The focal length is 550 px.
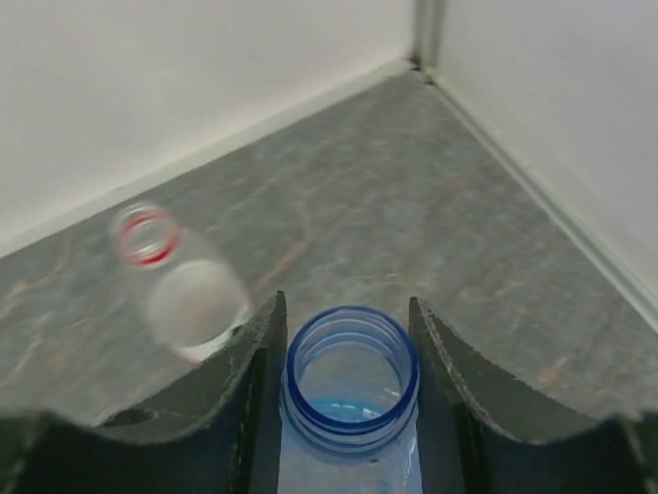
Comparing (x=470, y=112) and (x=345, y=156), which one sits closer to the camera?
(x=345, y=156)

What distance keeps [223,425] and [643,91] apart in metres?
0.468

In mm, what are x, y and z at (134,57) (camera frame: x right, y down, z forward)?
(-178, -174, 503)

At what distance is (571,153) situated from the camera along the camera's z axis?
0.539m

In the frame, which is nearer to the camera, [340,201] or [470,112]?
[340,201]

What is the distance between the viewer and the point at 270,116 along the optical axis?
2.085ft

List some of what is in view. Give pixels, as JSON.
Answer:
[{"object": "uncapped blue-tinted bottle", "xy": [349, 368]}]

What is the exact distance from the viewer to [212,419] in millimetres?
73

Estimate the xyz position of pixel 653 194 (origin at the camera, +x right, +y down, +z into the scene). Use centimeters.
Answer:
(28.8, -4.7, 46.6)

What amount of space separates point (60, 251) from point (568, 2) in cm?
53.0

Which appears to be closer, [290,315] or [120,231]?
[120,231]

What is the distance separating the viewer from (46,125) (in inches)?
20.15

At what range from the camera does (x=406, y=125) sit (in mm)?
605

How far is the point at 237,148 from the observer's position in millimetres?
610

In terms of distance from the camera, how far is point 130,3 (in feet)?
1.521

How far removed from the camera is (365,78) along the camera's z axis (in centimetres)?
65.9

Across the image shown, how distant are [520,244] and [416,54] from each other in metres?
0.295

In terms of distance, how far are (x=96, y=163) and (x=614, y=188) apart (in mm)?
520
